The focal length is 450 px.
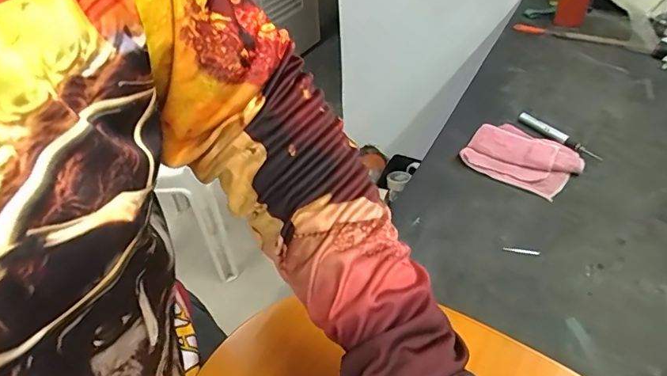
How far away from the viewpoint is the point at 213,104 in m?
0.273

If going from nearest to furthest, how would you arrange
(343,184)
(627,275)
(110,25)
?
(110,25) < (343,184) < (627,275)

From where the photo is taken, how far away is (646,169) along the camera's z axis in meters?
0.698

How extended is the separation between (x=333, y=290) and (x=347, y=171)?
0.076 meters

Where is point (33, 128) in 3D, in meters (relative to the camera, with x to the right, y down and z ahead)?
(-0.107, -0.021, 0.161)

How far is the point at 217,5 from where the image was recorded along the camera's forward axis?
9.95 inches

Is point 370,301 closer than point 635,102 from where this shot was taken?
Yes

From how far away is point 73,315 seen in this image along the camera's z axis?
192mm

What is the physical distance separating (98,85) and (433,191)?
1.891 feet

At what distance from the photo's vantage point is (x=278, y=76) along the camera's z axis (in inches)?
11.72

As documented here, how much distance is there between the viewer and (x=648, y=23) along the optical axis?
41.84 inches

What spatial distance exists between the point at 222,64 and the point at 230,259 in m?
1.352

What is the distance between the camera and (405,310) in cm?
25.7

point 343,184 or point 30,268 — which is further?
point 343,184

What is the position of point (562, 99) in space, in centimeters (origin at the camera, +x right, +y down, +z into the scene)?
(44.4, -17.2, 88.6)

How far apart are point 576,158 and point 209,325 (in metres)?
0.586

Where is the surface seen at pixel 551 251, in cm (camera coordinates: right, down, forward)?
(27.7, 8.0, 58.1)

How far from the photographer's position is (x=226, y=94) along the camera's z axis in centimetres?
27.4

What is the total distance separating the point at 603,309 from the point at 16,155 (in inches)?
22.50

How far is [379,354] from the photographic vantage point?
24.5 centimetres

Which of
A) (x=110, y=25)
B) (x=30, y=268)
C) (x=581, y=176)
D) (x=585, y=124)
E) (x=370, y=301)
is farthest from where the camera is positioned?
(x=585, y=124)

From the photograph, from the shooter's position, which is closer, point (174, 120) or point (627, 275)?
point (174, 120)

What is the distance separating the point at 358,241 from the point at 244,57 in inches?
5.13
